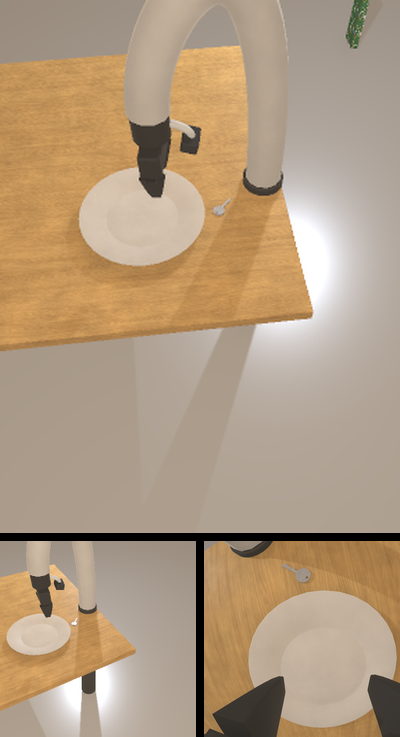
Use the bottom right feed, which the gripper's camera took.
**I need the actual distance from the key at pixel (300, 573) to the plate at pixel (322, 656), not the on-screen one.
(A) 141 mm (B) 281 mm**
A

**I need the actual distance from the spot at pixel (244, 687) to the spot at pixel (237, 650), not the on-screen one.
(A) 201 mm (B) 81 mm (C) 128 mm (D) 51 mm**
B

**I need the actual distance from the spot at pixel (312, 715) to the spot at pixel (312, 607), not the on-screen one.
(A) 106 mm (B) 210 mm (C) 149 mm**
B

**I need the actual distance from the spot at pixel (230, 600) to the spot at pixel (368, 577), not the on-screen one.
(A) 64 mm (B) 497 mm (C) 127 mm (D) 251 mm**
D

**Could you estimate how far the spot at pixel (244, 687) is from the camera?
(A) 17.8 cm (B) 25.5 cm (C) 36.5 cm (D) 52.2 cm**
B

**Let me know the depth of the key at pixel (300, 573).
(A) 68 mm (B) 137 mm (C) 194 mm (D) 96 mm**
C

